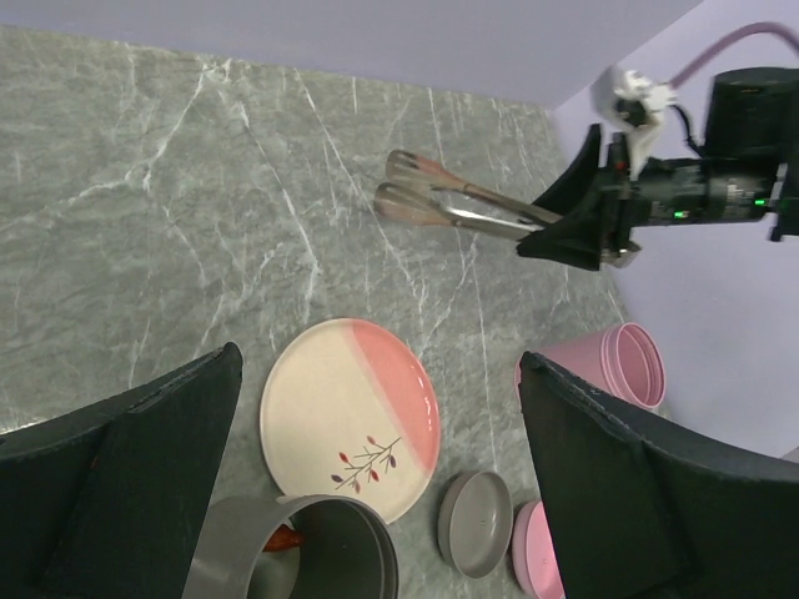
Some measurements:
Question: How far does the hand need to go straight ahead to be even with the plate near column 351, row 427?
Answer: It's 134 mm.

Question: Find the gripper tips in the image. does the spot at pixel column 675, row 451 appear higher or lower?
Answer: In the image, the spot at pixel column 675, row 451 appears lower than the gripper tips.

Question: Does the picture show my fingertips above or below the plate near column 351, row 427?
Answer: The fingertips appear above the plate near column 351, row 427 in the picture.

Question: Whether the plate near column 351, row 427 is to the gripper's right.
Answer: No.

